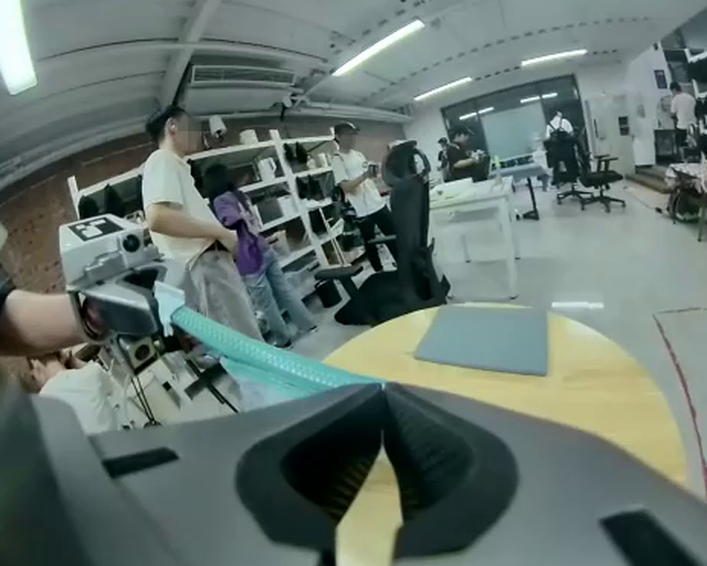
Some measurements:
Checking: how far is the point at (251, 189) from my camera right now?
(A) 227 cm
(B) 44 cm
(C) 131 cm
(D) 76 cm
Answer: (A)
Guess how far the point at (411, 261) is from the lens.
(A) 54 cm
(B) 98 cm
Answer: (B)
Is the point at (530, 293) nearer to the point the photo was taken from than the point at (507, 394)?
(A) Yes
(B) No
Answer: (B)
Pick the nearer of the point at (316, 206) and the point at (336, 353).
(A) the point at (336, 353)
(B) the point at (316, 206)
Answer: (A)
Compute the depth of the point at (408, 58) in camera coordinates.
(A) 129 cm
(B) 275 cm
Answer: (B)
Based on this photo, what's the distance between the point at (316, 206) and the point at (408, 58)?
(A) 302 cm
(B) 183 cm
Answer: (A)
